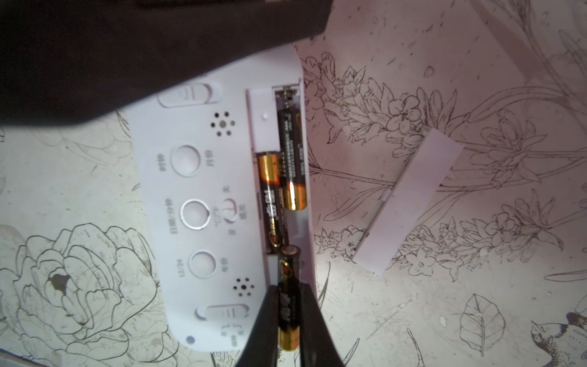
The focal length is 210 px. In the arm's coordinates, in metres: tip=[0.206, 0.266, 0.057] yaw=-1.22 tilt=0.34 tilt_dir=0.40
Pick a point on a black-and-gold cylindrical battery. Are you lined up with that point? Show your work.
Black-and-gold cylindrical battery: pixel (288, 286)
Spot straight below the gripper: (289, 297)
Gap right in the image ≈ 0.000 m
Gap up in the image ≈ 0.009 m
Image right, in the arm's axes = (cos(yaw), sin(yaw)) = (cos(-1.22), sin(-1.22)) = (0.344, -0.939)
Image up, in the arm's axes = (-sin(yaw), cos(yaw)) = (0.939, 0.344)
Move = gap right · image right + gap up · image up = 0.000 · (0.344, -0.939) + 0.009 · (0.939, 0.344) = (0.008, 0.003) m
New position = tip + move = (0.206, 0.266) + (0.008, 0.003) = (0.214, 0.269) m
Distance to move = √(0.008² + 0.003²) = 0.009 m
Lined up (within 0.02 m)? 0.009 < 0.02, so yes
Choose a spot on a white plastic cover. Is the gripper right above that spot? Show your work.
White plastic cover: pixel (410, 204)
Spot straight below the gripper: (289, 297)
Gap right in the image ≈ 0.078 m
Gap up in the image ≈ 0.031 m
Image right, in the arm's axes = (cos(yaw), sin(yaw)) = (cos(-1.22), sin(-1.22)) = (0.344, -0.939)
Image up, in the arm's axes = (-sin(yaw), cos(yaw)) = (0.939, 0.344)
Move = gap right · image right + gap up · image up = 0.078 · (0.344, -0.939) + 0.031 · (0.939, 0.344) = (0.056, -0.063) m
New position = tip + move = (0.206, 0.266) + (0.056, -0.063) = (0.262, 0.203) m
Distance to move = √(0.056² + (-0.063)²) = 0.084 m
Lined up (within 0.02 m)? 0.084 ≥ 0.02, so no
